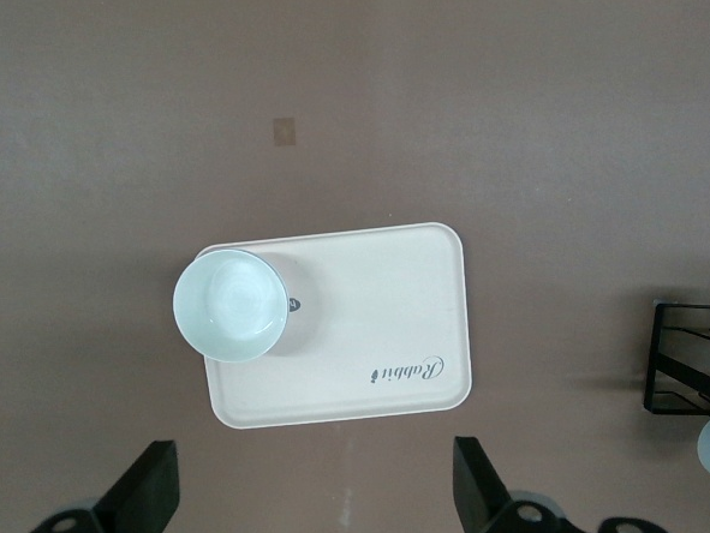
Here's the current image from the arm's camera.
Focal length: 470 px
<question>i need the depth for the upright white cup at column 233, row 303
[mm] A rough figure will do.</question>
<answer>519 millimeters.</answer>
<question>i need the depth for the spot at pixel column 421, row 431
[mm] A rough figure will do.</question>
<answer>557 millimeters.</answer>
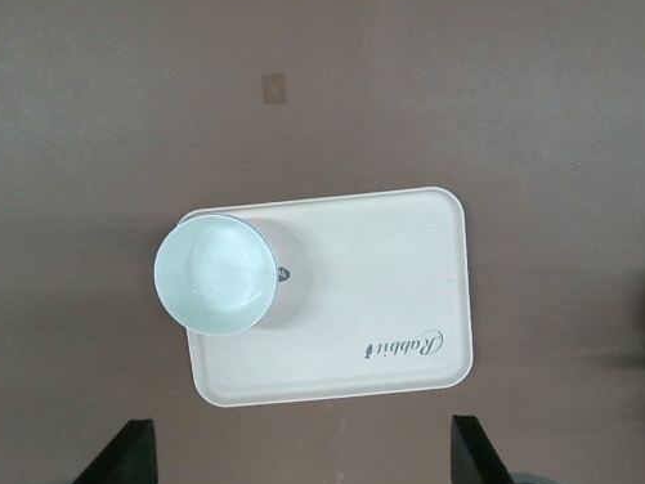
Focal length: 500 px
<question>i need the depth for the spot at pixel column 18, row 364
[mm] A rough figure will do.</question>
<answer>571 millimeters.</answer>
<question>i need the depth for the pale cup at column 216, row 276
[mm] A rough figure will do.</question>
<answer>526 millimeters.</answer>
